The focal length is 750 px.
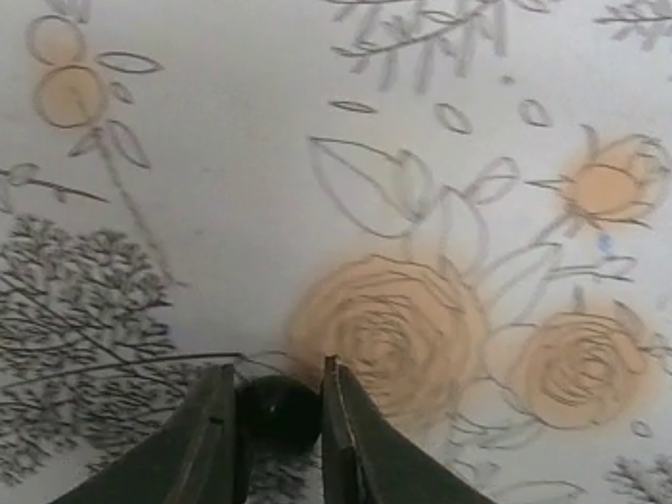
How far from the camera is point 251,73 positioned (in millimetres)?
139

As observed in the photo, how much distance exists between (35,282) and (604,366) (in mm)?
117

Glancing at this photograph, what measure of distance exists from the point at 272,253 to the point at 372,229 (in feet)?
0.07

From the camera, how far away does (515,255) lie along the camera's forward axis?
15.1 centimetres

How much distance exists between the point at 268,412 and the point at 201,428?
4.1cm

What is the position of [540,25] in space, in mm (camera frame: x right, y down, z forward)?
(37, -41, 142)

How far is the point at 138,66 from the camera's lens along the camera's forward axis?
137 mm

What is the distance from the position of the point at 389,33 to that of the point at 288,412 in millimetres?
75

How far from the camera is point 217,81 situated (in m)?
0.14

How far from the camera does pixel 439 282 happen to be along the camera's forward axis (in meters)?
0.15

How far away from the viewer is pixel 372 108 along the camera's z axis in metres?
0.14

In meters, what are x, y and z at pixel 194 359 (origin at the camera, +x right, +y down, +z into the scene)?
(-0.029, 0.022, 0.151)

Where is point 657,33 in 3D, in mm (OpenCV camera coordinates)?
(59, -40, 144)

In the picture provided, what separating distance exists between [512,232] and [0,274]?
10.1 cm

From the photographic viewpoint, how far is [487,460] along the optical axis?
0.531ft

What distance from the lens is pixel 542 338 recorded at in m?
0.16

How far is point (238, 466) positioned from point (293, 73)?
0.258 ft

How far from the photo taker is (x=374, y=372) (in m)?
0.15
